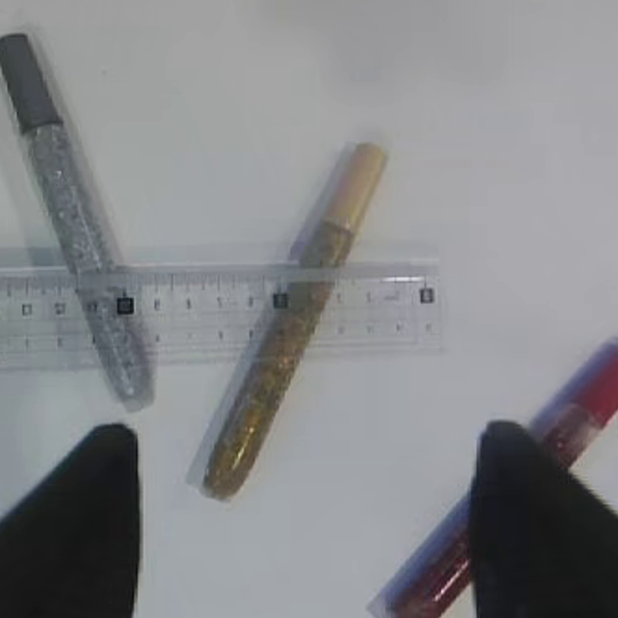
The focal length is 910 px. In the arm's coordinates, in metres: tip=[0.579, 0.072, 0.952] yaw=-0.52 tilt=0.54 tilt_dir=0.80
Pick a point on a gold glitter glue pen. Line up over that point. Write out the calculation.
Gold glitter glue pen: pixel (295, 321)
Going straight down, the gripper lands at: (214, 425)
Error right in the image ≈ 0.025 m
Error up in the image ≈ 0.034 m
Image right, in the arm's axes = (cos(yaw), sin(yaw)) = (cos(-0.52), sin(-0.52)) = (0.868, -0.497)
Image up, in the arm's axes = (-sin(yaw), cos(yaw)) = (0.497, 0.868)
Move = error right · image right + error up · image up = 0.025 · (0.868, -0.497) + 0.034 · (0.497, 0.868) = (0.039, 0.017) m
Goal = tip + move = (0.579, 0.072) + (0.039, 0.017) = (0.618, 0.089) m
Distance to move = √(0.039² + 0.017²) = 0.043 m
Lined up before the move (within 0.02 m)? 0.043 ≥ 0.02, so no
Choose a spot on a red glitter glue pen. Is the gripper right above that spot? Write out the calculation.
Red glitter glue pen: pixel (443, 579)
Going straight down, the gripper lands at: (214, 425)
Error right in the image ≈ 0.075 m
Error up in the image ≈ -0.049 m
Image right, in the arm's axes = (cos(yaw), sin(yaw)) = (cos(-0.52), sin(-0.52)) = (0.868, -0.497)
Image up, in the arm's axes = (-sin(yaw), cos(yaw)) = (0.497, 0.868)
Move = error right · image right + error up · image up = 0.075 · (0.868, -0.497) + (-0.049) · (0.497, 0.868) = (0.041, -0.080) m
Goal = tip + move = (0.579, 0.072) + (0.041, -0.080) = (0.620, -0.008) m
Distance to move = √(0.041² + (-0.080)²) = 0.090 m
Lined up (within 0.02 m)? 0.090 ≥ 0.02, so no
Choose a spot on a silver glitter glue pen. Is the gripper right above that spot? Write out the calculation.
Silver glitter glue pen: pixel (71, 244)
Going straight down, the gripper lands at: (214, 425)
Error right in the image ≈ -0.048 m
Error up in the image ≈ 0.058 m
Image right, in the arm's axes = (cos(yaw), sin(yaw)) = (cos(-0.52), sin(-0.52)) = (0.868, -0.497)
Image up, in the arm's axes = (-sin(yaw), cos(yaw)) = (0.497, 0.868)
Move = error right · image right + error up · image up = -0.048 · (0.868, -0.497) + 0.058 · (0.497, 0.868) = (-0.013, 0.074) m
Goal = tip + move = (0.579, 0.072) + (-0.013, 0.074) = (0.566, 0.146) m
Distance to move = √((-0.013)² + 0.074²) = 0.075 m
Lined up (within 0.02 m)? 0.075 ≥ 0.02, so no
